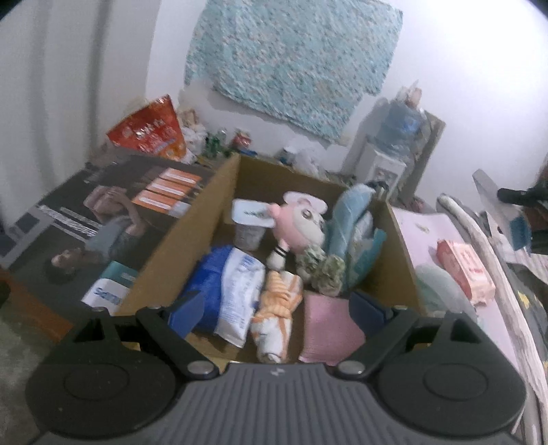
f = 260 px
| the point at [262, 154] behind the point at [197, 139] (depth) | 0.34 meters |
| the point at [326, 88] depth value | 1.54 meters |
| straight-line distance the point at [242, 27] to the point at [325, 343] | 1.82 meters |
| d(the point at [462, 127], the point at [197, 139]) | 2.03 meters |
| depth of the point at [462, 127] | 1.54 meters |
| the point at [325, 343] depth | 0.28 meters |
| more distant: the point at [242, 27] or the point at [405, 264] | the point at [242, 27] |
